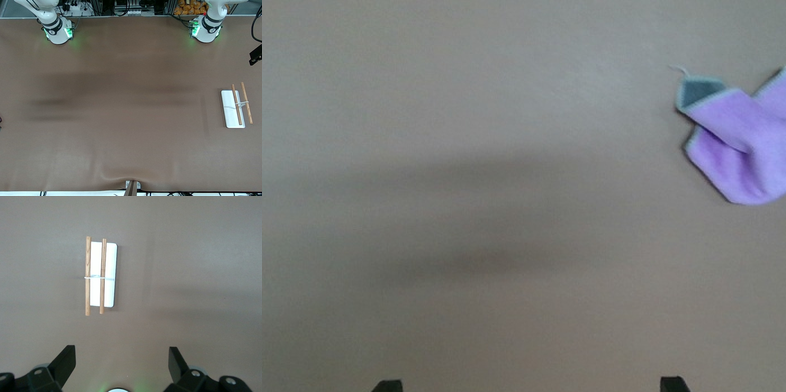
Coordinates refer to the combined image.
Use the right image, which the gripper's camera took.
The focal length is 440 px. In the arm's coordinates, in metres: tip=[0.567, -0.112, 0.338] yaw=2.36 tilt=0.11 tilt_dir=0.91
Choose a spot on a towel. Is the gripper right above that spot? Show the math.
Towel: at (768, 136)
Where the gripper would land: (546, 212)
Offset right in the image ≈ 0.235 m
Offset up in the image ≈ 0.083 m
Image right, in the arm's axes = (cos(yaw), sin(yaw)) = (cos(2.36), sin(2.36)) = (-0.710, 0.704)
Image up, in the arm's axes = (-sin(yaw), cos(yaw)) = (-0.704, -0.710)
Move = offset right × image right + offset up × image up = 0.235 × (-0.710, 0.704) + 0.083 × (-0.704, -0.710) = (-0.225, 0.107) m
Target = tip + move = (0.567, -0.112) + (-0.225, 0.107) = (0.342, -0.005) m
Length of the move = √((-0.225)² + 0.107²) = 0.249 m
Lined up (within 0.02 m)? 0.249 ≥ 0.02, so no
